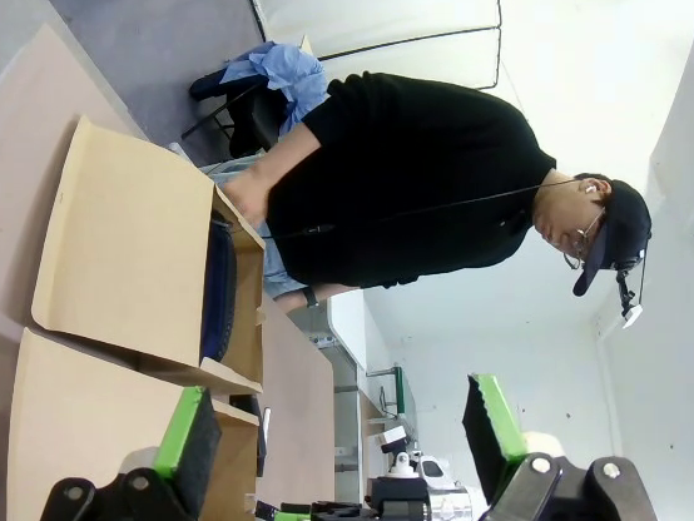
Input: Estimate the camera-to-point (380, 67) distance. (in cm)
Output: 314 cm
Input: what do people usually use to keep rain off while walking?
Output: An umbrella
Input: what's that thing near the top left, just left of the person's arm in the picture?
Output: It's a dark chair with light blue fabric draped over it.
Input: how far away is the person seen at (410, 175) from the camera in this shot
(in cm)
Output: 83 cm
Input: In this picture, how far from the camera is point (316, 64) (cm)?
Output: 223 cm
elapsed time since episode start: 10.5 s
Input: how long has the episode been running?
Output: It has been running for 10.5 s.
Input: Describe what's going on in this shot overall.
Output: The view is turned sideways, with a person in a black top standing at a table that has open cardboard boxes on it. Green-and-black gripper jaws show at the bottom edge. Behind the person are pale walls and a chair with light blue fabric on it.
